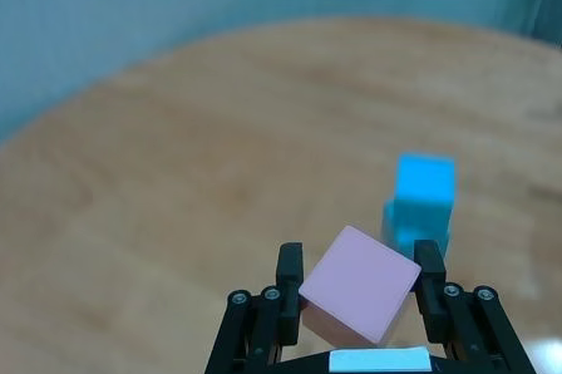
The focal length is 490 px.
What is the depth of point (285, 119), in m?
0.392
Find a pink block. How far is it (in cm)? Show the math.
Pixel: (360, 283)
Edges: (327, 340), (383, 245)
Size in pixels = √((383 − 327)² + (340 − 245)²) = 110 px
True size ≈ 3.7 cm
Depth = focal length × true size / size in pixels = 490 × 3.7 / 110 = 16.5 cm
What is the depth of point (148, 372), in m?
0.244
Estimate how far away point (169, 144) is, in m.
0.371
